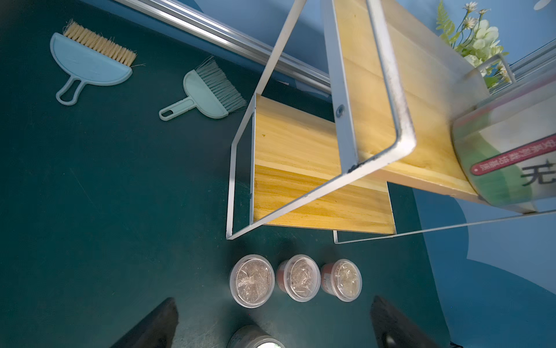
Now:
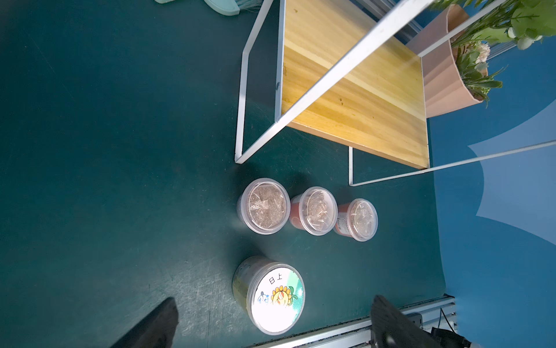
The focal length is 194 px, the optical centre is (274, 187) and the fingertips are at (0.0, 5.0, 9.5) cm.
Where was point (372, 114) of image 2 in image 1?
[334, 199]
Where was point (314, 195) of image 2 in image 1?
[298, 262]
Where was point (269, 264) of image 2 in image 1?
[256, 338]
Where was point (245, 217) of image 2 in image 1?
[234, 293]
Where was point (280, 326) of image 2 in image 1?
out of view
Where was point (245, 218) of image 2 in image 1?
[233, 294]
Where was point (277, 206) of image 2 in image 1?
[262, 279]
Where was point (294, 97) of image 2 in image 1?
[264, 202]
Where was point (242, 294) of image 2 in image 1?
out of view
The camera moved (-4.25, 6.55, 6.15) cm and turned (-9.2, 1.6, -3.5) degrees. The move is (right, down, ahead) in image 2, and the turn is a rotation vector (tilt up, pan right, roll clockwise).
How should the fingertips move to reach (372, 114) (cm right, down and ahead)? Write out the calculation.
Same point in image 1: (334, 199)
Lens distortion: small, but non-square pixels can throw off triangulation
Depth ≈ 27.0 cm
Right of the camera ≈ 13.7 cm
Down from the camera ≈ -9.4 cm
From the fingertips = (right, down, depth) - fingertips = (13.7, -9.4, 27.0) - (0.0, 5.0, 9.5) = (13.7, -14.4, 17.5) cm
Would the fingertips close on that exact spot? no
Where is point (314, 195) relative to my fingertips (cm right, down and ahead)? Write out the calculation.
Same point in image 1: (298, 262)
Lens distortion: small, but non-square pixels can throw off triangulation
Depth ≈ 33.7 cm
Right of the camera = (x - centre x) * depth / focal length = (314 - 274) * 33.7 / 194 = 6.9 cm
Down from the camera = (y - centre y) * depth / focal length = (195 - 187) * 33.7 / 194 = 1.4 cm
From the fingertips = (right, down, depth) - fingertips = (6.9, 1.4, 33.7) - (0.0, 5.0, 9.5) = (6.9, -3.6, 24.2) cm
Would the fingertips close on that exact spot? no
